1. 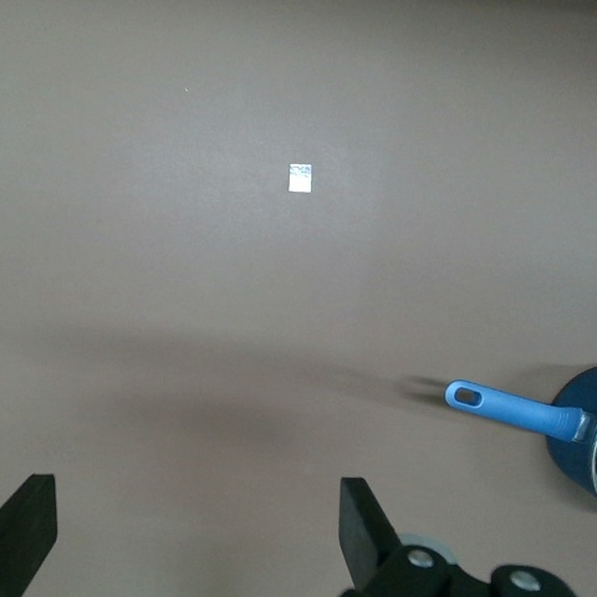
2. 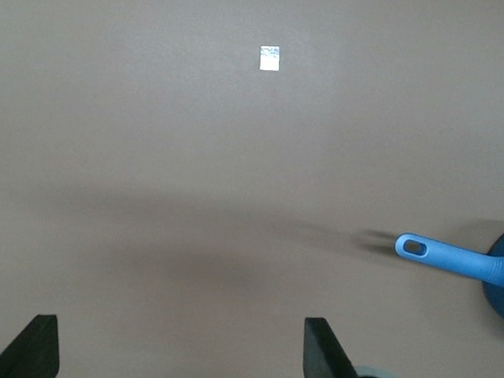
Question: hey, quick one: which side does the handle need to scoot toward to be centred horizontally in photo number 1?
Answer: Left.

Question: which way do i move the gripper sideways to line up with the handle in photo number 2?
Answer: Right.

